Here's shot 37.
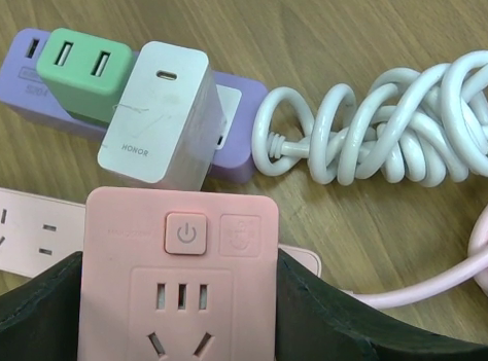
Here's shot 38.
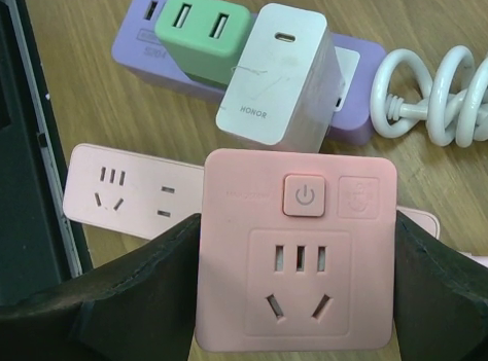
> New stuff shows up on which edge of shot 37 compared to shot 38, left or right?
right
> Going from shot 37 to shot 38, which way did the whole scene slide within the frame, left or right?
right
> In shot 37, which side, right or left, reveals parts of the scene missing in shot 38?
right
